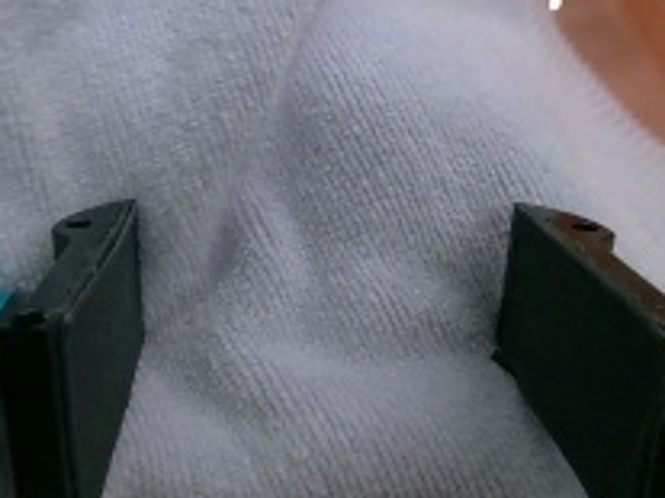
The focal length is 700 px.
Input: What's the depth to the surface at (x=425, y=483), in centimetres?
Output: Close to 9.2 centimetres.
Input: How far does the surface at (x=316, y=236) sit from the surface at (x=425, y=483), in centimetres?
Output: 3.7 centimetres
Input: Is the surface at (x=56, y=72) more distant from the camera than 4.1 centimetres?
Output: yes
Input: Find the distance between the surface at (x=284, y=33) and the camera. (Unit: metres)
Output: The surface at (x=284, y=33) sits about 0.099 metres away.
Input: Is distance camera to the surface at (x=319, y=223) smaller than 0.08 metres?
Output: no
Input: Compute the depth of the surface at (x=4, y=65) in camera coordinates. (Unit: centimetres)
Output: 9.2 centimetres or so.
